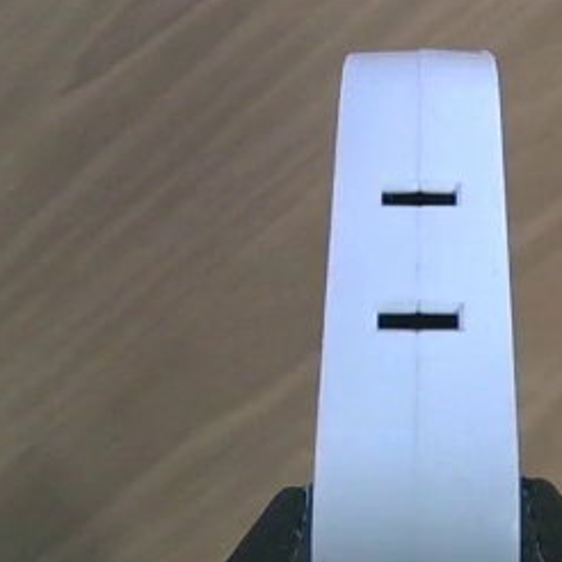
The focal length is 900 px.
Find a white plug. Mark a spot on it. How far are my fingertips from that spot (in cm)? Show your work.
Where the fingertips would meet: at (419, 538), depth: about 9.5 cm
White plug: at (419, 503), depth: about 7.4 cm
Forward = object depth - fingertip depth = 7.4 - 9.5 = -2.1 cm
Right of the fingertips: about 0.0 cm
Down from the fingertips: about -1.1 cm
Straight-line distance = sqrt(forward^2 + right^2 + down^2) = sqrt((-2.1)^2 + 0.0^2 + (-1.1)^2) = 2.4 cm
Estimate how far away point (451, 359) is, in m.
0.077
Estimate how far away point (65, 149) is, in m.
0.253
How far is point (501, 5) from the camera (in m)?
0.218
